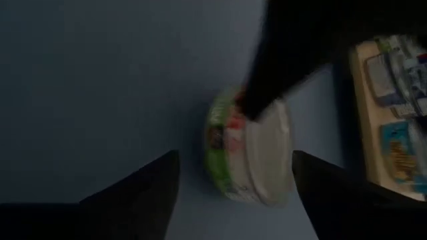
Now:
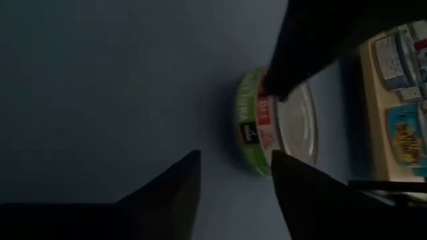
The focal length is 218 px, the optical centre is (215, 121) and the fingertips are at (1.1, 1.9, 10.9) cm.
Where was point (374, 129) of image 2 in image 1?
[367, 145]
